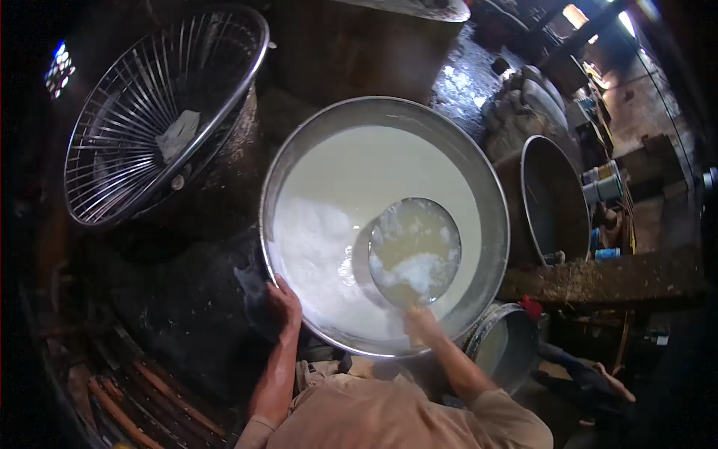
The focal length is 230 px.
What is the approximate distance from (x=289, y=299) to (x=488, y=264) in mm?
659

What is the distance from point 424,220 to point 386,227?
0.384ft

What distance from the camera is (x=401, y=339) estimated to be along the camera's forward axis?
73.0 centimetres

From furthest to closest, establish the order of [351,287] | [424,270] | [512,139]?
[512,139]
[351,287]
[424,270]

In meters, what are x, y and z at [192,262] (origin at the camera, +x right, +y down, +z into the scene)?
(-1.012, 0.206, 1.045)

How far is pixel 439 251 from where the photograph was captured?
61.2 centimetres

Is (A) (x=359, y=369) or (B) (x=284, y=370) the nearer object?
(B) (x=284, y=370)

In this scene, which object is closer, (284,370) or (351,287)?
(284,370)

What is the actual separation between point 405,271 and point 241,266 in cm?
99.5

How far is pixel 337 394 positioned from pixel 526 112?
2.054 metres

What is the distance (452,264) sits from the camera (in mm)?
623

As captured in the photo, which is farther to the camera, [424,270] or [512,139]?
[512,139]

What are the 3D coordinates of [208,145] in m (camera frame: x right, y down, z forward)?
(-0.423, -0.216, 0.482)

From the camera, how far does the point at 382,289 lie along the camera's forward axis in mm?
549

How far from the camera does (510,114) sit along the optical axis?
1510 millimetres

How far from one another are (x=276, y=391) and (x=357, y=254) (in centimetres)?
46.9

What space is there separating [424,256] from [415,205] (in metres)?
0.137

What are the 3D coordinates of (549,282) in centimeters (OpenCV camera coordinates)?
(67.5, 20.6, 63.5)

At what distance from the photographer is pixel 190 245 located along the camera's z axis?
40.88 inches

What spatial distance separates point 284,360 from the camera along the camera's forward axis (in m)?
0.379

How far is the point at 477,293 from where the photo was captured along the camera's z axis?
712 mm

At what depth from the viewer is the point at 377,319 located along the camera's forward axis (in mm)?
685

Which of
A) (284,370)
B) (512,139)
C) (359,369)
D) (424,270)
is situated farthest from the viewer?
(512,139)
